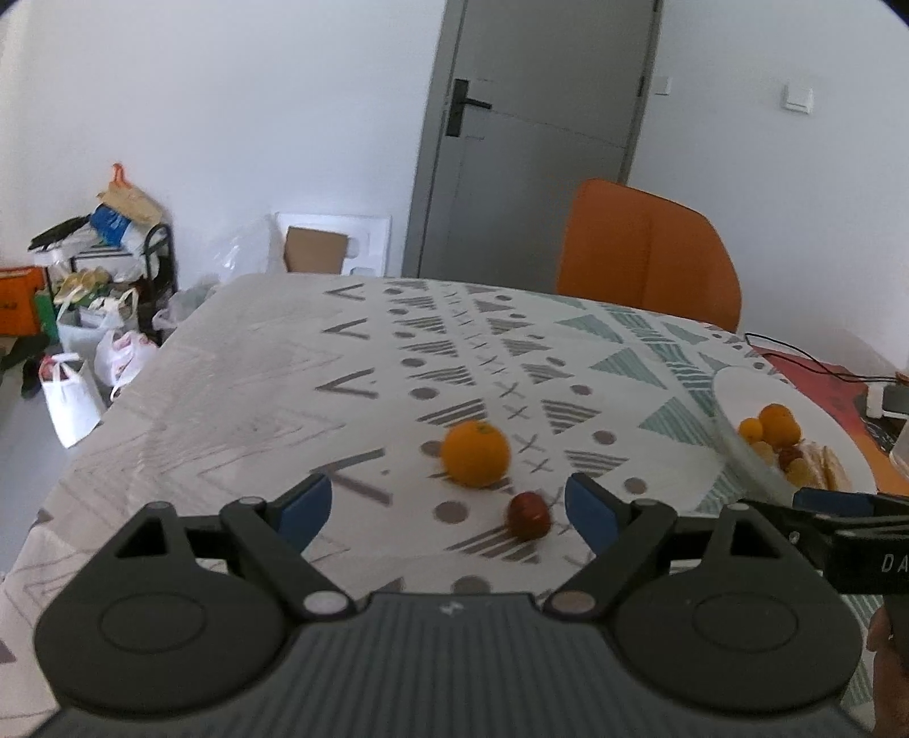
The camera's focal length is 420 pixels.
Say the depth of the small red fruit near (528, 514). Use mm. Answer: 201 millimeters
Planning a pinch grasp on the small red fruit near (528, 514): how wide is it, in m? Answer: 0.023 meters
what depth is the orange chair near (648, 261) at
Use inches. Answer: 31.0 inches
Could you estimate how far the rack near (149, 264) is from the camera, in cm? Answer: 126.9 centimeters
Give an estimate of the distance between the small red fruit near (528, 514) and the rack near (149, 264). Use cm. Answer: 167.6 centimeters
